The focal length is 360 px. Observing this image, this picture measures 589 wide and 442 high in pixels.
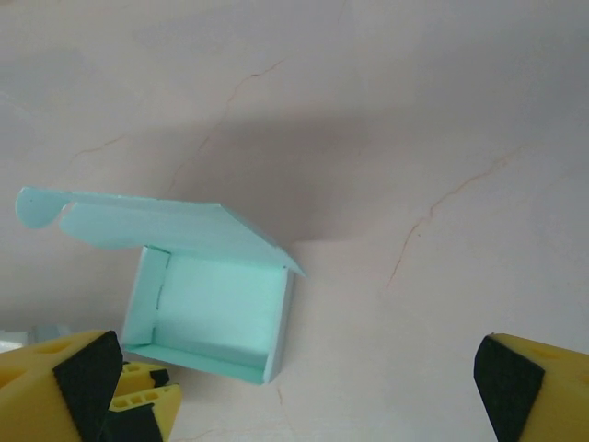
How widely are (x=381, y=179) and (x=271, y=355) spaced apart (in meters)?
0.20

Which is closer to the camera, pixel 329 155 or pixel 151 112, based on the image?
pixel 329 155

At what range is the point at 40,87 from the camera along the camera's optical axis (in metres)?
0.52

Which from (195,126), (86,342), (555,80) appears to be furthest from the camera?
(195,126)

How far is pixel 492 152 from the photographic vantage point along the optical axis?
1.127 ft

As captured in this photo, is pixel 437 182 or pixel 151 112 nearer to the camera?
pixel 437 182

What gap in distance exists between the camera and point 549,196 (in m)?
0.32

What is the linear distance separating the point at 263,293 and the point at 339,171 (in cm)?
14.7

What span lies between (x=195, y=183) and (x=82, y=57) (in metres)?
0.28

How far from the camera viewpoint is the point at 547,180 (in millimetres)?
326

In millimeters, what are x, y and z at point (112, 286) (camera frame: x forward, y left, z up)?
(412, 206, -75)

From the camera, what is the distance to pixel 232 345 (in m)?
0.36

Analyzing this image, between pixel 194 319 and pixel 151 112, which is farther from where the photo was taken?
pixel 151 112

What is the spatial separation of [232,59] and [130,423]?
39.5cm

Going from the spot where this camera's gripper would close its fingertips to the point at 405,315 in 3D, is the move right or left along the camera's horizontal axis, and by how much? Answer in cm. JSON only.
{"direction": "right", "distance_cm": 10.1}

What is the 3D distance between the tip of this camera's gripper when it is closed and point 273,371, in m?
0.26

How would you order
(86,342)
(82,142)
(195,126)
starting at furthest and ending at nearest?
(82,142)
(195,126)
(86,342)

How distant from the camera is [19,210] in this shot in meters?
0.24

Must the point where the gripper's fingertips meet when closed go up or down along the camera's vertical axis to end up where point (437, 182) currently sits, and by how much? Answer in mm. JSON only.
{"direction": "up", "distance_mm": 71}

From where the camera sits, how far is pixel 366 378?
0.33m

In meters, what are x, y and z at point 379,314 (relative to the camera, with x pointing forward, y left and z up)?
(0.335, -0.081, -0.087)

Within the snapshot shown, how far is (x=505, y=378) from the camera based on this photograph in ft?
0.27

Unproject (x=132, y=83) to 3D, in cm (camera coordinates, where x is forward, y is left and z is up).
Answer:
(47.6, 21.2, 18.2)

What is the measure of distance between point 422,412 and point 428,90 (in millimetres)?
309

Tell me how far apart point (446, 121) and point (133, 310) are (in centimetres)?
37.5

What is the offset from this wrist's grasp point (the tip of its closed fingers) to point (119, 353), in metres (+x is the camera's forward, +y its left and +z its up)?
(0.000, 0.047, -0.001)

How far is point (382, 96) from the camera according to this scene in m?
0.39
